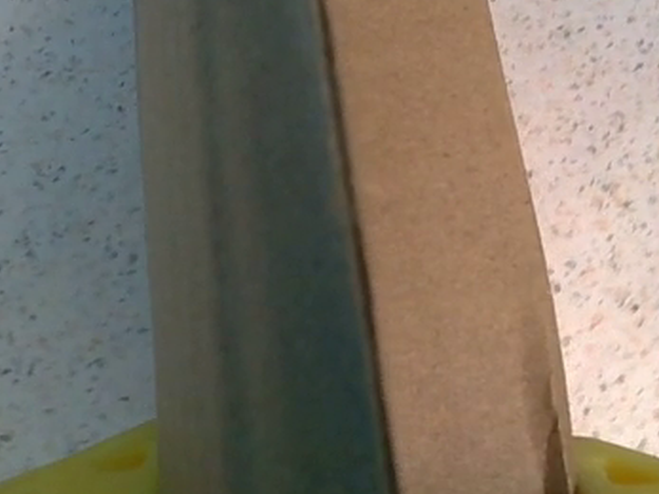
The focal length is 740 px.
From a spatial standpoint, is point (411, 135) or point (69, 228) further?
point (69, 228)

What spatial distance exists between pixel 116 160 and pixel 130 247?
3.5cm

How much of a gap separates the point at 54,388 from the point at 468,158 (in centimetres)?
21.0

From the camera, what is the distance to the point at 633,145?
0.266 m

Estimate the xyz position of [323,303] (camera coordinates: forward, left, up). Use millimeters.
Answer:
(66, 0, -5)

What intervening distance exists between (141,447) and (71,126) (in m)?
0.219

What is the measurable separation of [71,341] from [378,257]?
0.208 metres

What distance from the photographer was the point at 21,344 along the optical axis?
0.836ft

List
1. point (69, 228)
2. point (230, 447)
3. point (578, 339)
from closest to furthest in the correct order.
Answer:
point (230, 447) < point (578, 339) < point (69, 228)

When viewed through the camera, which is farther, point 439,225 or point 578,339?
point 578,339

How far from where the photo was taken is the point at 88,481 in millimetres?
79

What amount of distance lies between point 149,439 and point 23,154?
8.61 inches

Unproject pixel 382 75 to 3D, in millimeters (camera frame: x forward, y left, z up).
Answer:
(73, -5, 17)

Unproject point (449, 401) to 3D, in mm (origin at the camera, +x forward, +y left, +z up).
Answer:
(70, -11, -14)

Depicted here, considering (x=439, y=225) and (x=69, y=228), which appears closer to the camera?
(x=439, y=225)

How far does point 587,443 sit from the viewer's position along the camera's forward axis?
8.4 cm

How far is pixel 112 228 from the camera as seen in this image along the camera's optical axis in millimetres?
267

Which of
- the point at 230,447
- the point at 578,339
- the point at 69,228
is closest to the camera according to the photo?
the point at 230,447

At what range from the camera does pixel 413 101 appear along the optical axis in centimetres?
7.4

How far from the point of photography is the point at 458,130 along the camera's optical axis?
7.6cm

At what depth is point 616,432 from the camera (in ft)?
0.771

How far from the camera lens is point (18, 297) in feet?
0.854
